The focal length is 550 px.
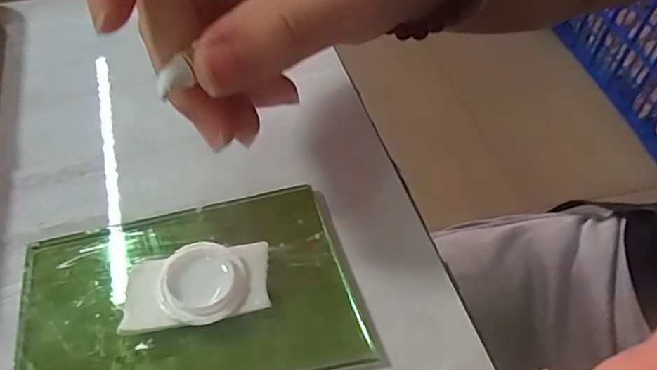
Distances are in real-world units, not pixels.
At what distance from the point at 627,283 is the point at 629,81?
1.187 meters

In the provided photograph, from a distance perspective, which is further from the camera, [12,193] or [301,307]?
[12,193]

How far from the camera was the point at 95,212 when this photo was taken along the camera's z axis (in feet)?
0.634

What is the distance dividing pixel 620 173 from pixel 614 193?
4.4 centimetres

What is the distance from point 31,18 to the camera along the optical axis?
266 mm

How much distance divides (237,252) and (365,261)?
0.142ft

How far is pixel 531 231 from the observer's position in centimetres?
40.4

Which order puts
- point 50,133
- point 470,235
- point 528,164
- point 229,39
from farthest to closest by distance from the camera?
point 528,164
point 470,235
point 50,133
point 229,39

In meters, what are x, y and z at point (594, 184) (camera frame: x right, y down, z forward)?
(0.577, 0.001, 1.273)

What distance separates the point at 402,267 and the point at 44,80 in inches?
6.92

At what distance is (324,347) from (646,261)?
0.255 metres

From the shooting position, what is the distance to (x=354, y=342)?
0.540ft

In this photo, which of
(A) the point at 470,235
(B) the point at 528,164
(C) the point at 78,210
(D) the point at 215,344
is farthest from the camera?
(B) the point at 528,164

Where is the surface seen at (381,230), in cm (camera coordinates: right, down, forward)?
(1.8, 1.6, 19.6)

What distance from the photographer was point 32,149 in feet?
0.693

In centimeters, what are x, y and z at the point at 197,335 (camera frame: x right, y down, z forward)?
(-4.0, 4.6, 16.2)

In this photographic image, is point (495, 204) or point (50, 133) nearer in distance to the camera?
point (50, 133)

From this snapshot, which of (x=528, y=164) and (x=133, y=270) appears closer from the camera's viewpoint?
(x=133, y=270)

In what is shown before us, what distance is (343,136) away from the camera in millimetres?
220

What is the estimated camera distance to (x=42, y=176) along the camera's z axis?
0.202 meters

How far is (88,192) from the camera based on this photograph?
0.654 feet

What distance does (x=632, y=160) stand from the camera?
125.5 centimetres

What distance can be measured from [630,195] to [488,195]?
293mm
